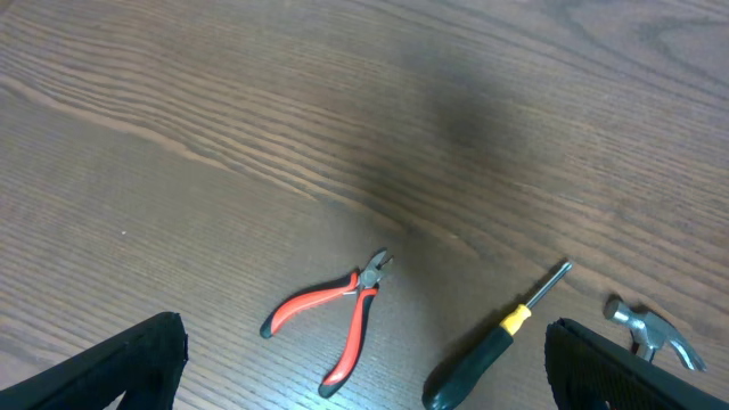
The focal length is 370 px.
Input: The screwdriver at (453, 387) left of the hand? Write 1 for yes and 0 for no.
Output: 0
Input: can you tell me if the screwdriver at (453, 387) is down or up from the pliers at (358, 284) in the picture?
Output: down
